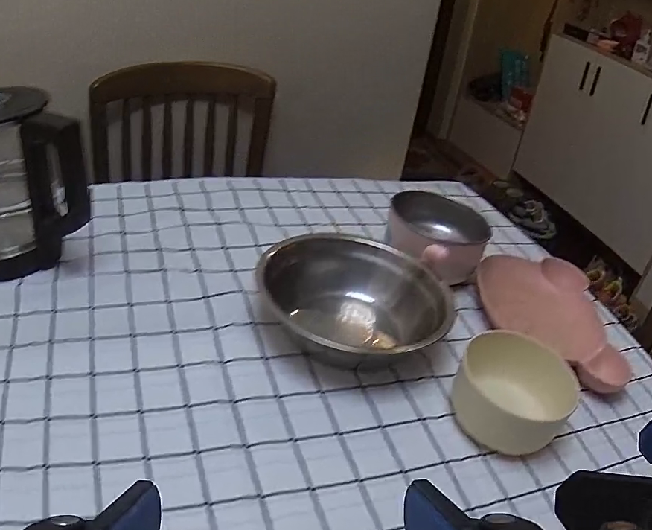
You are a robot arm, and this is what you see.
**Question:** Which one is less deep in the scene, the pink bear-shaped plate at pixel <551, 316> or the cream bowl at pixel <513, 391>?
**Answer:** the cream bowl

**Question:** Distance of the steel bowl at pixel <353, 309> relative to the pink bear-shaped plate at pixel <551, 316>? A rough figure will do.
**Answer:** approximately 0.25 m

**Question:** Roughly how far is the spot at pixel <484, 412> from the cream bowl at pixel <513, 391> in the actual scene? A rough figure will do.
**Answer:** approximately 0.10 m

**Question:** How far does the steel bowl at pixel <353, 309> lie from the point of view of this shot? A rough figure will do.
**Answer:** approximately 0.57 m

